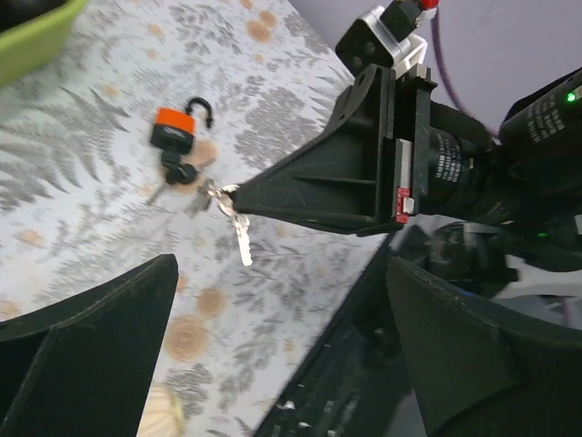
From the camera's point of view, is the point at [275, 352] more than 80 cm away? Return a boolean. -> false
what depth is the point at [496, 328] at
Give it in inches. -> 3.0 in
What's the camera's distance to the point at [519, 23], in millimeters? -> 469 mm
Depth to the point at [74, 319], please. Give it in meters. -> 0.081 m
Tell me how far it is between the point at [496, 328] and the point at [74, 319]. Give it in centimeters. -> 9.4 cm
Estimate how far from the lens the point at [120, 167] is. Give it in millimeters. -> 363 mm
